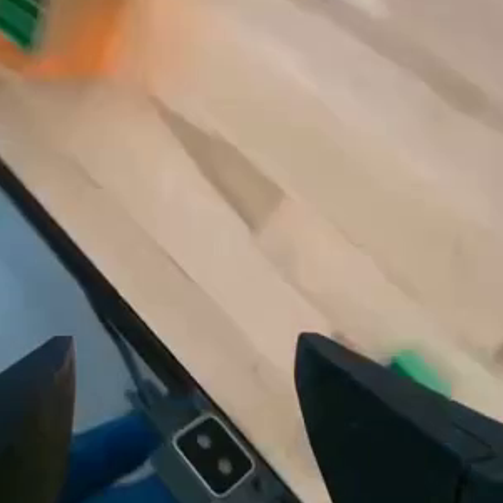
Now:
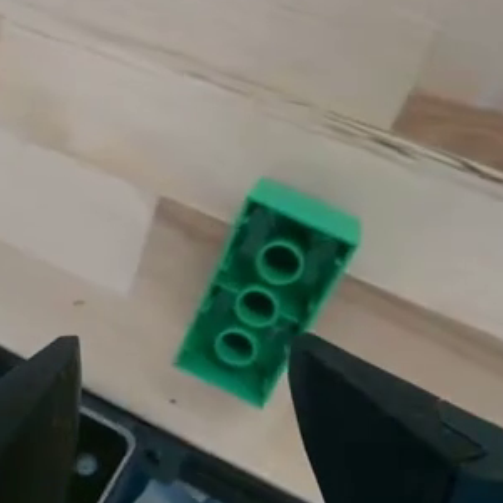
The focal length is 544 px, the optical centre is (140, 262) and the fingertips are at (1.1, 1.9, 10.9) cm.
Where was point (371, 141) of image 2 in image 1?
[479, 356]
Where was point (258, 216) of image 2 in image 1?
[394, 368]
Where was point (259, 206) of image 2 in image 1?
[400, 366]
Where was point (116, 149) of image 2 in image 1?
[325, 296]
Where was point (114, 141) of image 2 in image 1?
[326, 292]
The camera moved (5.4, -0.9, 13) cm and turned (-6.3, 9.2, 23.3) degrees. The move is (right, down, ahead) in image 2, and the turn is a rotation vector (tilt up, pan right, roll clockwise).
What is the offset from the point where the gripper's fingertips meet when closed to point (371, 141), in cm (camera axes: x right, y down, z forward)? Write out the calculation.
Same point in image 1: (479, 356)
Lens distortion: small
Corrected for the turn = (479, 356) rotated by (6.3, -9.2, -23.3) degrees = (367, 179)
Parallax in y = 179 - 141 = 38 px
Pixels from centre = 179 - 262 = -83 px
Depth = (focal length * move down - pixels from centre * move ahead) / parallax = (544 * (-0.9) - (-83) * 13) / 38 = (-489.6 - (-1079)) / 38 = 589.4 / 38 = 15.5 cm
Right of the camera = (x - centre x) * depth / focal length = (371 - 140) * 15.5 / 544 = 6.6 cm
Down from the camera = (y - centre y) * depth / focal length = (141 - 262) * 15.5 / 544 = -3.4 cm
From the fingertips = (right, down, depth) - fingertips = (6.6, -3.4, 15.5) - (1.1, 1.9, 10.9) = (5.5, -5.3, 4.6) cm
If I closed now, would that point be between the fingertips? no
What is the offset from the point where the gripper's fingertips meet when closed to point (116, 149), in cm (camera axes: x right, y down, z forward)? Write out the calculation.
Same point in image 1: (325, 296)
Lens distortion: small
Corrected for the turn = (325, 296) rotated by (6.3, -9.2, -23.3) degrees = (221, 181)
Parallax in x = 221 - 116 = 105 px
Pixels from centre = 221 - 140 = 81 px
Depth = (focal length * move right - pixels from centre * move ahead) / parallax = (544 * 5.4 - 81 * 13) / 105 = (2937.6 - 1053) / 105 = 1884.6 / 105 = 17.9 cm
Right of the camera = (x - centre x) * depth / focal length = (116 - 140) * 17.9 / 544 = -0.8 cm
Down from the camera = (y - centre y) * depth / focal length = (149 - 262) * 17.9 / 544 = -3.7 cm
From the fingertips = (right, down, depth) - fingertips = (-0.8, -3.7, 17.9) - (1.1, 1.9, 10.9) = (-1.9, -5.6, 7.0) cm
If I closed now, would that point be between the fingertips? no
